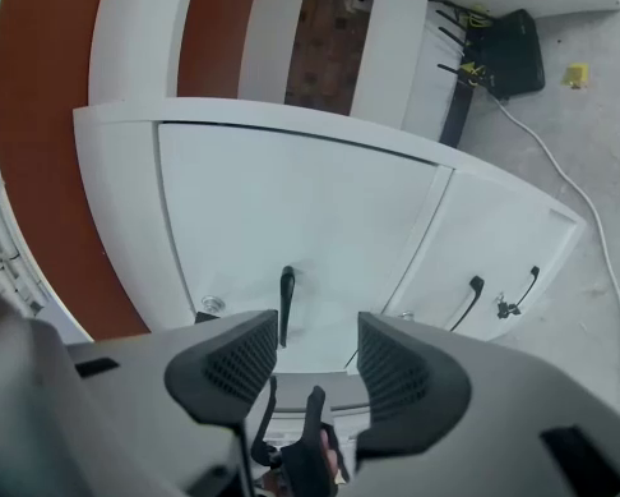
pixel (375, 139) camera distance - 9.2 cm.
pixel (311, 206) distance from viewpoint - 11.8 cm.
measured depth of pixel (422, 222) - 12.7 cm.
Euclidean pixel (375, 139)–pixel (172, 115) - 11.5 cm.
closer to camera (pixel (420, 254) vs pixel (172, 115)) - Pixel (172, 115).
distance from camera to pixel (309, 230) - 12.9 cm.
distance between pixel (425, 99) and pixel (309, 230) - 63.1 cm.
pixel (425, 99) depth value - 42.2 cm.
